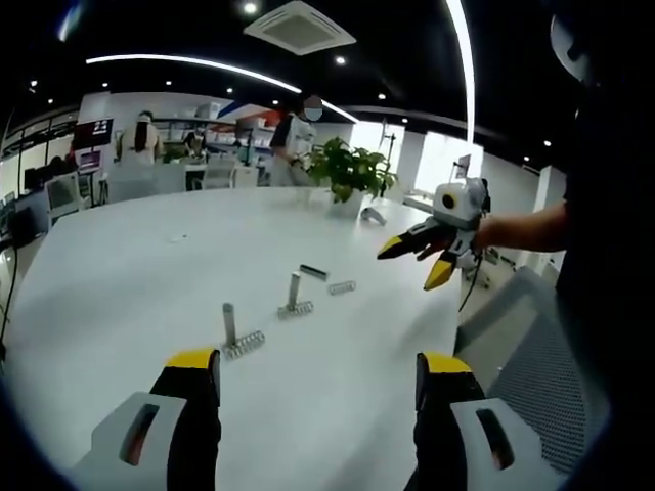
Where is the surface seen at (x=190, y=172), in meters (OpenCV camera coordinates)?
(-1.871, -1.139, 2.464)

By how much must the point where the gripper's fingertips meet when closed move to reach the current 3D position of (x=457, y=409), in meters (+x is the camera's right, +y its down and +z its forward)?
(0.046, -0.001, -0.063)

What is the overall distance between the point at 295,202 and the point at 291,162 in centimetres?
61.8

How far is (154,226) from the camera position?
0.473 meters

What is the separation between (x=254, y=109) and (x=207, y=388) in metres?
5.666

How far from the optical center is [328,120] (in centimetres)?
519.4

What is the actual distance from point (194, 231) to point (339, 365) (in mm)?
482

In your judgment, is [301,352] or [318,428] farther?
[301,352]

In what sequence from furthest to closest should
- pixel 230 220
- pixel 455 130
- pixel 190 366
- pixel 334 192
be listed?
pixel 455 130, pixel 334 192, pixel 230 220, pixel 190 366

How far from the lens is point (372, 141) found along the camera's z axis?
4.887m

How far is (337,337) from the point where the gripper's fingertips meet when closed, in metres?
0.162

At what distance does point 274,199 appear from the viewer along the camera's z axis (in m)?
1.001

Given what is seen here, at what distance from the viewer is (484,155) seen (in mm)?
3550

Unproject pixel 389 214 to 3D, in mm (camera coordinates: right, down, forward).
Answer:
(378, -228, 1203)

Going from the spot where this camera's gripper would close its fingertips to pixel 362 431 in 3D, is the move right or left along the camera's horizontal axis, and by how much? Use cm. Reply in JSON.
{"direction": "right", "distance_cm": 3.2}

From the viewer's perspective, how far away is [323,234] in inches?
25.21

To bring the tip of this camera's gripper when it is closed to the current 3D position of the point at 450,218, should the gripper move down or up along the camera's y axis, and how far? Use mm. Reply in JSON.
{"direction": "up", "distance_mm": 113}

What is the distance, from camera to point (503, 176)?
133.99 inches

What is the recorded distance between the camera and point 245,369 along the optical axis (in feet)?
0.633

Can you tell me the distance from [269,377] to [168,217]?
0.619 m

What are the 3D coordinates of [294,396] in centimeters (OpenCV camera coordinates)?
(-2.9, 14.0, 17.7)

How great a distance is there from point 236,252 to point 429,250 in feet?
1.246

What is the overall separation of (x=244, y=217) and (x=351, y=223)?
39.7cm

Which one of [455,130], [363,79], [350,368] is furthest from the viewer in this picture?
[455,130]

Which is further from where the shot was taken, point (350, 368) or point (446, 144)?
point (446, 144)

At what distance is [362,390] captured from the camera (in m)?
0.195
